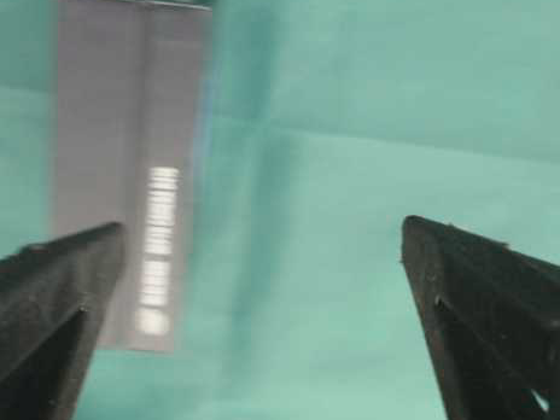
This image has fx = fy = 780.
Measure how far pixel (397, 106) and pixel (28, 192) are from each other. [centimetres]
My estimate is 18.9 cm.
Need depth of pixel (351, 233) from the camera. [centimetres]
The depth is 40.2 cm.
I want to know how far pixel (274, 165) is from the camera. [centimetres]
Maybe 38.8 cm.
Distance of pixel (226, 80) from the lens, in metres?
0.371 m or so.
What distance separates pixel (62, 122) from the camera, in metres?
0.289 m or so.
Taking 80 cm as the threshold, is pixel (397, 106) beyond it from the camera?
no
